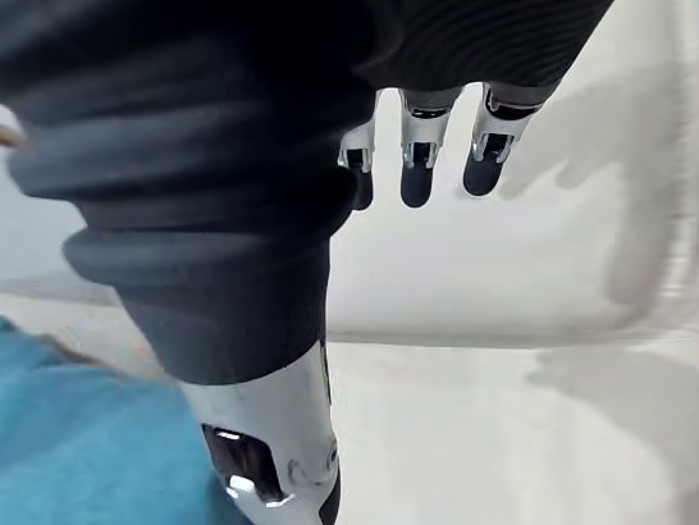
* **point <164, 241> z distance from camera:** 55 millimeters.
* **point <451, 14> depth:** 62 millimeters.
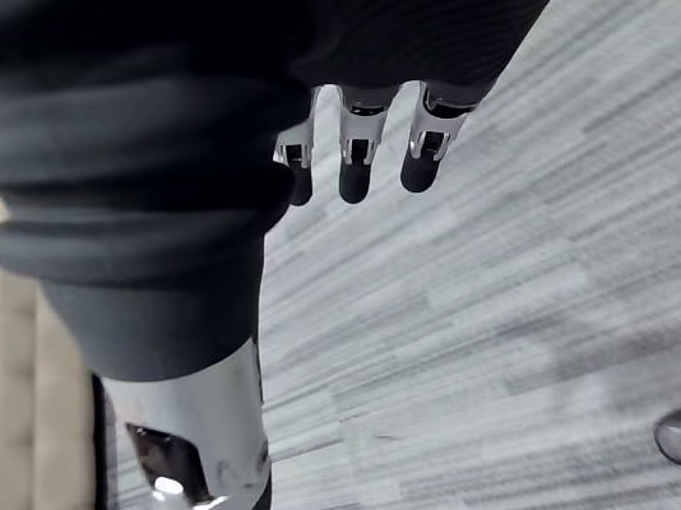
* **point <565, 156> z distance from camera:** 596 millimeters.
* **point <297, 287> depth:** 845 millimeters.
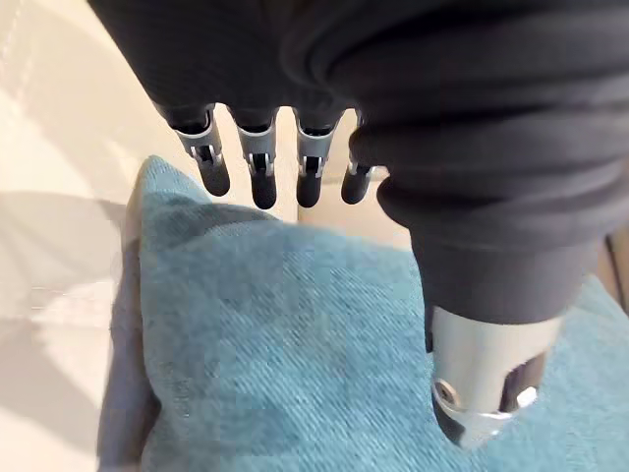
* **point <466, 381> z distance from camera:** 73 millimeters.
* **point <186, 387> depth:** 124 millimeters.
